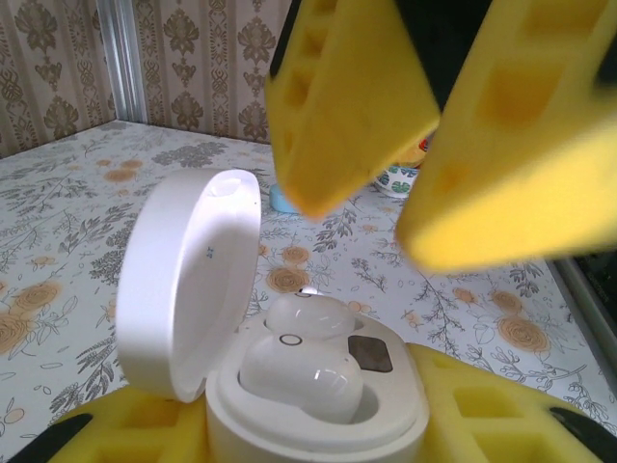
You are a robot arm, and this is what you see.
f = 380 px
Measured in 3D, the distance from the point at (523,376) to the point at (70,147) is 65 cm.
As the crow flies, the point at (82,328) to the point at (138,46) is 60 cm.
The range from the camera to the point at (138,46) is 69 cm.
